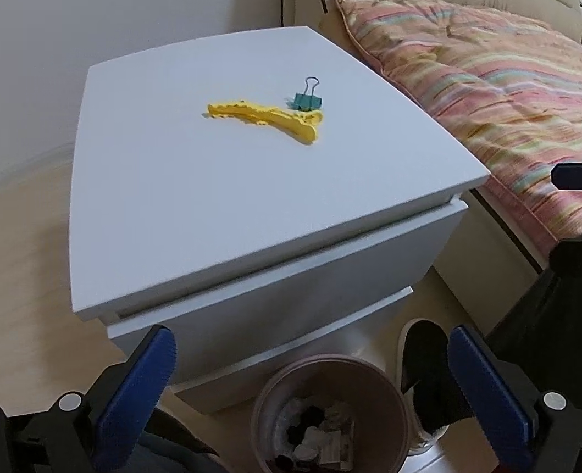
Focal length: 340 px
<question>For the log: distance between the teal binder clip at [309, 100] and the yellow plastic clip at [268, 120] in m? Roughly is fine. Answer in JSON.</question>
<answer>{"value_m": 0.05}</answer>
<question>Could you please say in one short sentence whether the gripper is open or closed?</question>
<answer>The gripper is open.</answer>
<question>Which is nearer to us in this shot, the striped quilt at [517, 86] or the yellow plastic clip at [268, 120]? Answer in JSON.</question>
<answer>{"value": "yellow plastic clip"}</answer>
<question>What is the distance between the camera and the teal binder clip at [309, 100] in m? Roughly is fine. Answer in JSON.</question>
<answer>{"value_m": 0.30}</answer>
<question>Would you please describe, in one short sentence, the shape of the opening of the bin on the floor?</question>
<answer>The bin's opening is round.</answer>
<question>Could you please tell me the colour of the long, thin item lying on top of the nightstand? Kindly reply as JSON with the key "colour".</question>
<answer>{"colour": "yellow"}</answer>
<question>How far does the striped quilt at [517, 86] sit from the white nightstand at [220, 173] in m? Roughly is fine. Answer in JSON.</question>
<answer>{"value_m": 0.61}</answer>
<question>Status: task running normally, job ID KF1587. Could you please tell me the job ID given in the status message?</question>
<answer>KF1587</answer>
